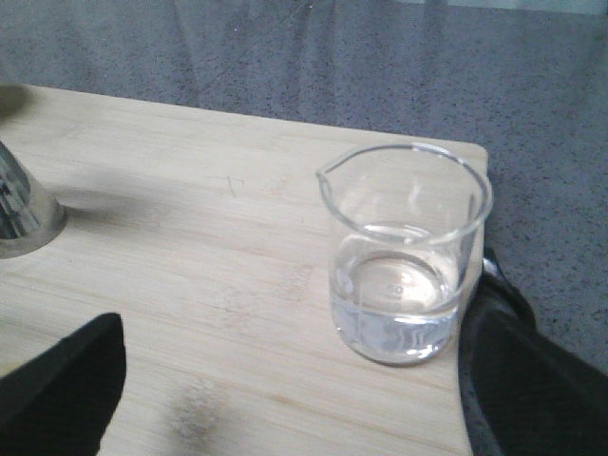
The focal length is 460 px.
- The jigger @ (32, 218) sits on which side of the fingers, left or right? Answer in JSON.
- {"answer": "left"}
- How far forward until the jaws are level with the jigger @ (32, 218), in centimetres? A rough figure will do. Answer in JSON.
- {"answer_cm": 10}
